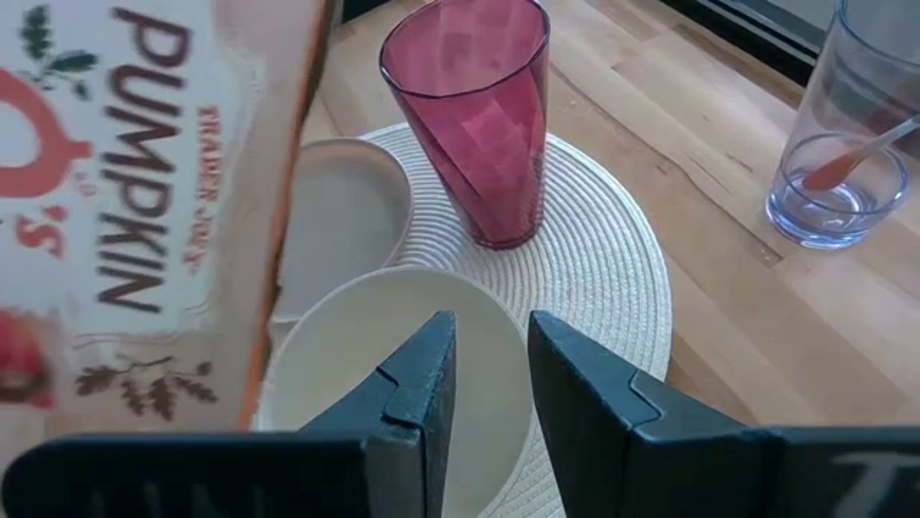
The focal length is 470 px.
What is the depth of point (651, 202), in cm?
34.8
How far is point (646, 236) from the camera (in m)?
0.332
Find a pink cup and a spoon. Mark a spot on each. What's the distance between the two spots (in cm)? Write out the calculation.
Pink cup: at (467, 115), depth ≈ 23.5 cm
Spoon: at (856, 161), depth ≈ 24.0 cm
Gap in the image plane ≈ 20.4 cm
Depth gap = 24.0 − 23.5 = 0.5 cm
Total distance = √(gap in the image plane² + depth gap²) = √(20.4² + 0.5²) = 20.4 cm
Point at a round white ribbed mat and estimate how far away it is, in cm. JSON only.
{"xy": [604, 245], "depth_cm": 33.6}
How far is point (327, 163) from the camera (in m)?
0.443
